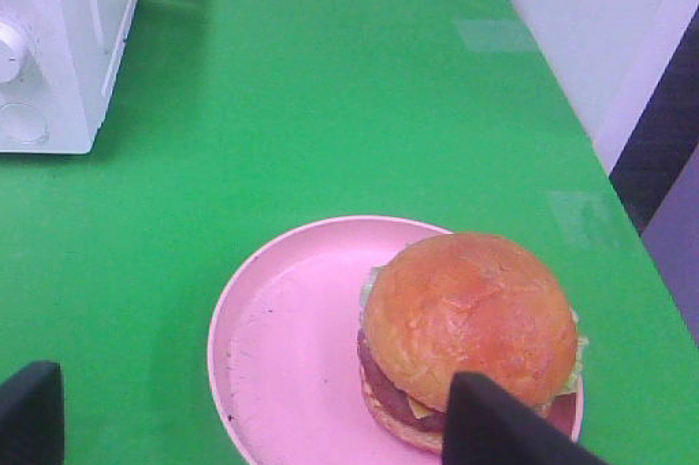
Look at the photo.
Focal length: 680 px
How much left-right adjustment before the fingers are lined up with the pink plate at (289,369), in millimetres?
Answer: right 22
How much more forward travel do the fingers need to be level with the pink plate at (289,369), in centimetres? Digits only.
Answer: 25.0
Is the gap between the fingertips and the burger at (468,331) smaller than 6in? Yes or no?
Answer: No.
